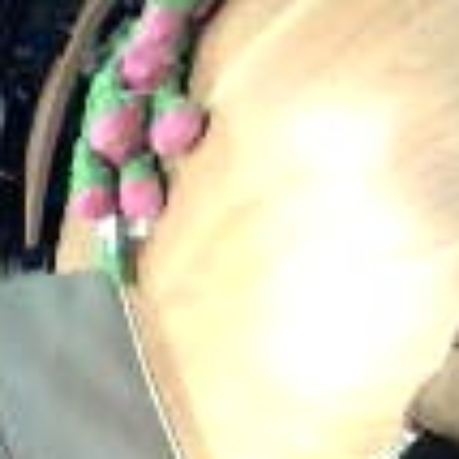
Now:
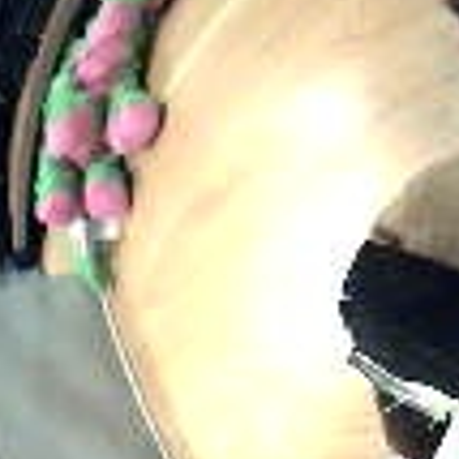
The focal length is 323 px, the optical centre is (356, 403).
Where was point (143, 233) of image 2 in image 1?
[174, 235]
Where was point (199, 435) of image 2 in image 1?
[215, 435]
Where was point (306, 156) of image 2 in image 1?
[348, 176]
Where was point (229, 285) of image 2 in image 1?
[262, 290]
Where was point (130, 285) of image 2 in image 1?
[156, 284]
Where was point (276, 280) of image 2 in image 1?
[311, 288]
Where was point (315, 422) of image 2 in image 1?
[339, 423]
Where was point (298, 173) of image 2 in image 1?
[339, 191]
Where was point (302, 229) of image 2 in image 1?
[340, 242]
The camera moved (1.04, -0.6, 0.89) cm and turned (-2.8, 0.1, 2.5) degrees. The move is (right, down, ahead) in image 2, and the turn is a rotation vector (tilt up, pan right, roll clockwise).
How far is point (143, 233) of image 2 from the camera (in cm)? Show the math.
In image 1: (174, 235)
Lens distortion: too large to triangulate
Depth by eye ~ 17.8 cm
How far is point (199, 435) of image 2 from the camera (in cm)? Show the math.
In image 1: (215, 435)
Lens distortion: too large to triangulate
Depth by eye ~ 22.7 cm
